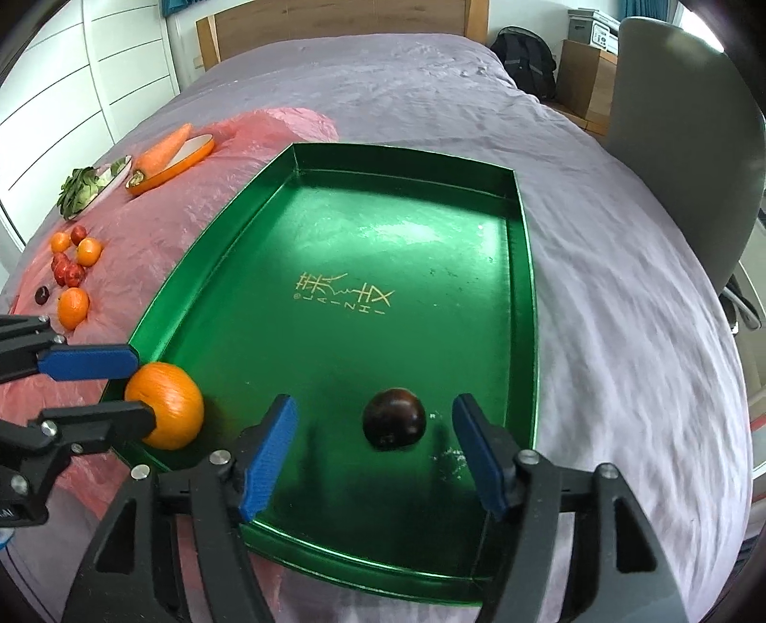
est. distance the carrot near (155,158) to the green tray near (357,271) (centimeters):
41.6
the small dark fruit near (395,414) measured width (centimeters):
2.7
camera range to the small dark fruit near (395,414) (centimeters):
11.7
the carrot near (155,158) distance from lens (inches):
12.3
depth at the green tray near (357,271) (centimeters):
19.1
